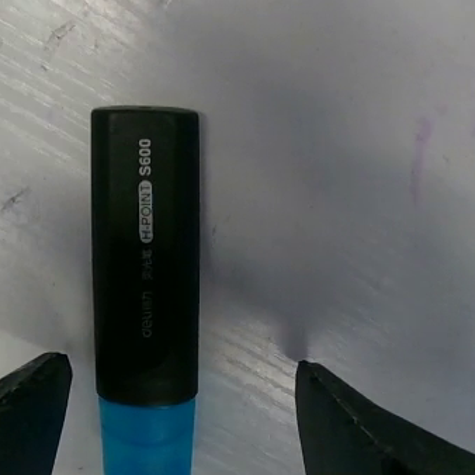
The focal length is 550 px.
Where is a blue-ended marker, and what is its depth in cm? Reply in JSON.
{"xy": [146, 187], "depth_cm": 12.5}
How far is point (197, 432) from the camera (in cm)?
16.9
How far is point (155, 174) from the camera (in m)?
0.124
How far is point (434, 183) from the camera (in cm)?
13.6
